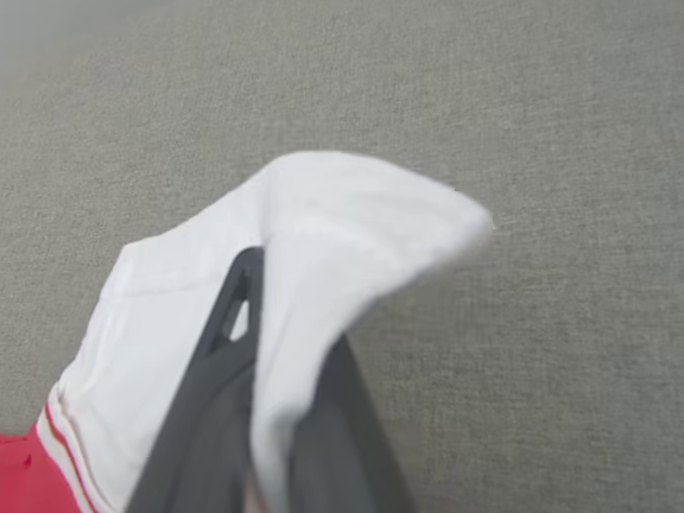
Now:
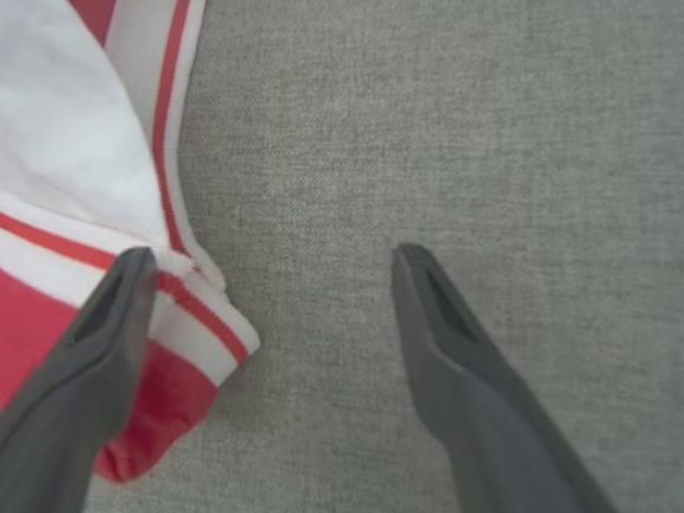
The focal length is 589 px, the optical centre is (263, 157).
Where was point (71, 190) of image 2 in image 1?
out of view
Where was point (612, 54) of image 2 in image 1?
out of view
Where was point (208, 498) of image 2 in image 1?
out of view
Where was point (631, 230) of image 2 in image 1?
out of view
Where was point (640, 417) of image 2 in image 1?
out of view
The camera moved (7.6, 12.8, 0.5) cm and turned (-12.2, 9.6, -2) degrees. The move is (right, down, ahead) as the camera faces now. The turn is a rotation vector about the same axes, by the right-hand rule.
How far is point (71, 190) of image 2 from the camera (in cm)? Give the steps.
Match in image 1: out of view, so can't triangulate
Estimated depth ≈ 12.1 cm
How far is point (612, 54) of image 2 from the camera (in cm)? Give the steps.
Match in image 1: out of view, so can't triangulate
Estimated depth ≈ 11.7 cm
